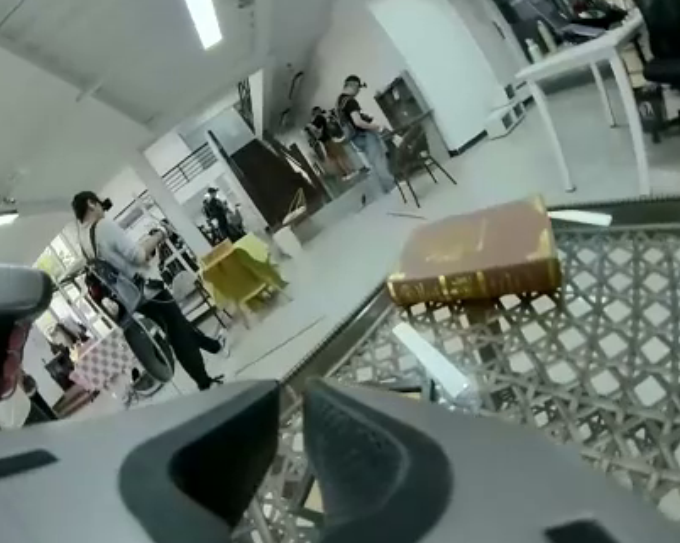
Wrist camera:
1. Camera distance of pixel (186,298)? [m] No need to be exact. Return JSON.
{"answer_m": 2.60}
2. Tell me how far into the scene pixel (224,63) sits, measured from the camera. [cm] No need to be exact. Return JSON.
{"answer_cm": 261}
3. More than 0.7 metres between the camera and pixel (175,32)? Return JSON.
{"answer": true}
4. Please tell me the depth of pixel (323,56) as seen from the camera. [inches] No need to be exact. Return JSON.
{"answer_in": 145}
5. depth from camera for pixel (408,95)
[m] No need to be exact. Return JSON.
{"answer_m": 3.03}
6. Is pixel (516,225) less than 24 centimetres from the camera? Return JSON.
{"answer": false}
